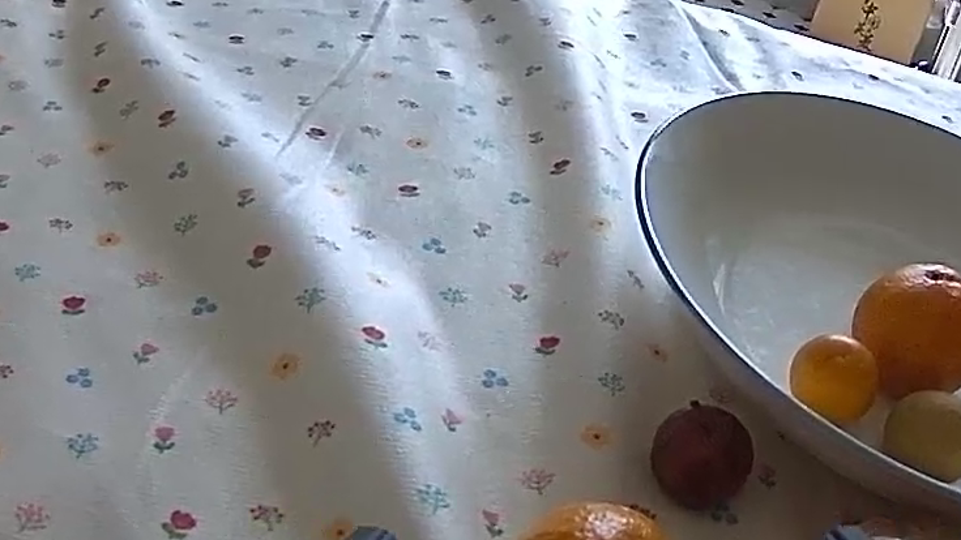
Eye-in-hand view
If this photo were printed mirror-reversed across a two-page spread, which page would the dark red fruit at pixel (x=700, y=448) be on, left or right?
left
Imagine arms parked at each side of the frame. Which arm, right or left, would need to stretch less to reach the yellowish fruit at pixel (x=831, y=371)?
right
